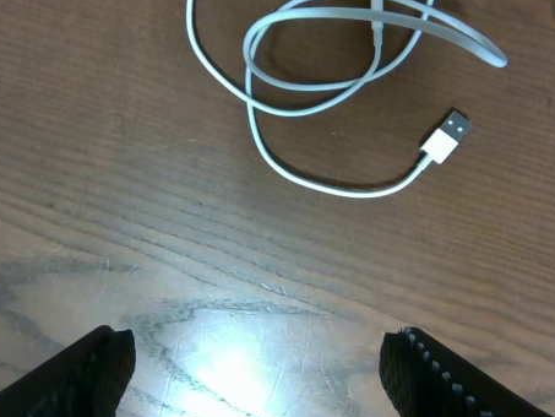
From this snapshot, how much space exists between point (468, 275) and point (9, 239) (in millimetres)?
257

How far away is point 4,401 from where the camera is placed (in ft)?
0.192

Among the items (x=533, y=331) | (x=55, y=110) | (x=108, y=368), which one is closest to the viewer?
(x=108, y=368)

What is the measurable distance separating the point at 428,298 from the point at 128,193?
0.177 m

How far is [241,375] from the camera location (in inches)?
8.98

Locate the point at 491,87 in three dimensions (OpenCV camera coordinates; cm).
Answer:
(11.3, -6.4, 21.6)

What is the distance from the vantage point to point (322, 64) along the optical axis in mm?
209

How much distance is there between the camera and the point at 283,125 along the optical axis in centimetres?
21.2

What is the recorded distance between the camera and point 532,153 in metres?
0.221

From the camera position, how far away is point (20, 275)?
0.214 m

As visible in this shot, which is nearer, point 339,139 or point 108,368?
point 108,368

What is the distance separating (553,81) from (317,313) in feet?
0.582

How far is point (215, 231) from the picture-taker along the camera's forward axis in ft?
0.712

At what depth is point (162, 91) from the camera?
0.678ft

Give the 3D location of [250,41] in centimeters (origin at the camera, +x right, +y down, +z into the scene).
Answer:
(-1.4, -8.6, 20.3)

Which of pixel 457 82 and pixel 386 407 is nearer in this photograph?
pixel 457 82

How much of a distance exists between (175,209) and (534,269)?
0.203 metres

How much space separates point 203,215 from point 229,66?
0.261 ft

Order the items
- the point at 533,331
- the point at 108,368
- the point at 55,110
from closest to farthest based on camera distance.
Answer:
the point at 108,368, the point at 55,110, the point at 533,331

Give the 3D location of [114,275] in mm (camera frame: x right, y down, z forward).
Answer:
(-91, 37, 217)

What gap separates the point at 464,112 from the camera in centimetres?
21.7

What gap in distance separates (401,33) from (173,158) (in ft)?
0.446

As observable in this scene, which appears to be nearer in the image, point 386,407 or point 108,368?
point 108,368
